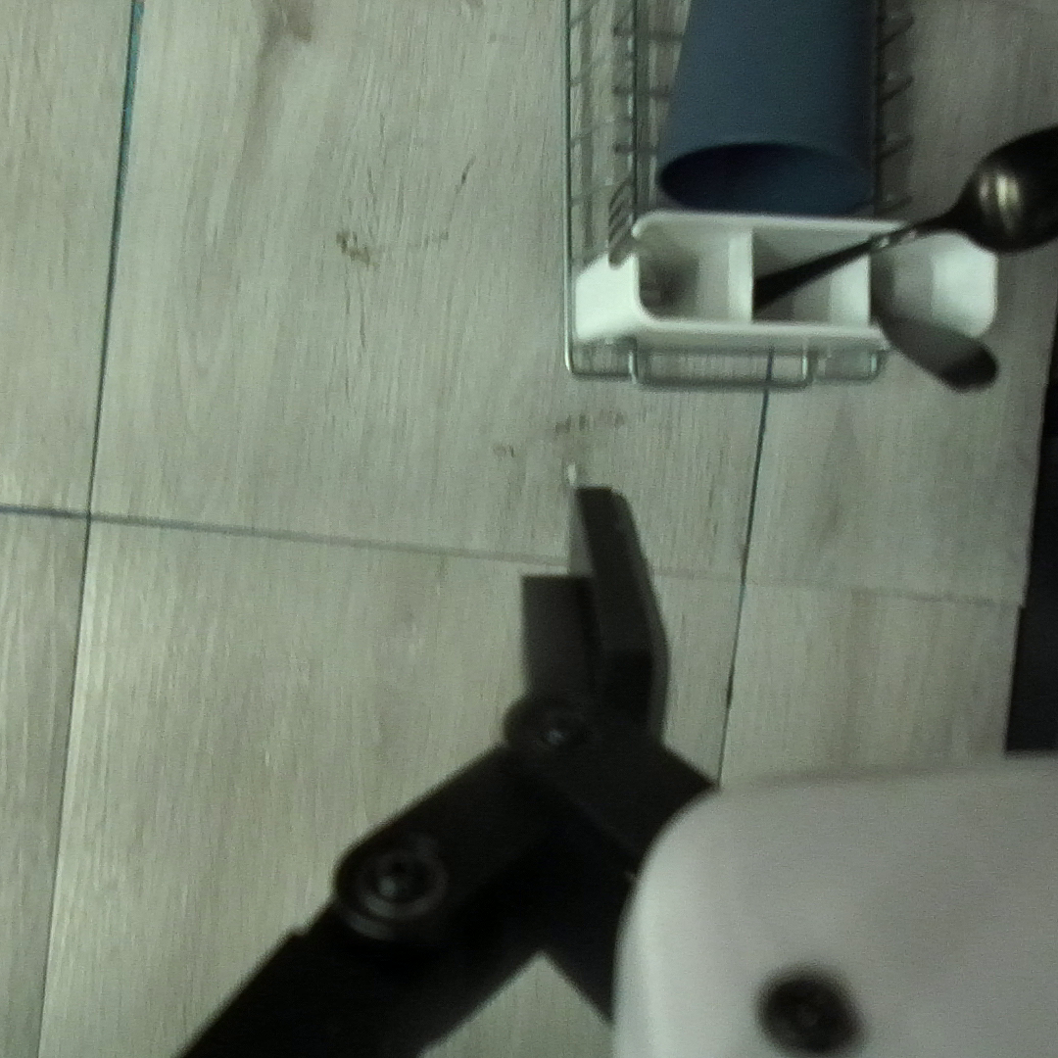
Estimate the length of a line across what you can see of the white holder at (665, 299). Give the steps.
Real size ≈ 17.9 cm
Opposite edges: (573, 288), (996, 306)
Apparent size = √((996 − 573)² + (306 − 288)²) = 423 px
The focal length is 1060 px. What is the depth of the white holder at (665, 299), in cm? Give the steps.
Depth = focal length × real size ÷ apparent size = 1060 × 17.9 ÷ 423 = 44.9 cm
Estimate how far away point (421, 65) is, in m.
0.476
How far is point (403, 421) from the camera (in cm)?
48.2
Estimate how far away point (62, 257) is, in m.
0.444
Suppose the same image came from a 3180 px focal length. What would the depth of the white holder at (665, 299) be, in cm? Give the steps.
Depth = focal length × real size ÷ apparent size = 3180 × 17.9 ÷ 423 = 134.6 cm
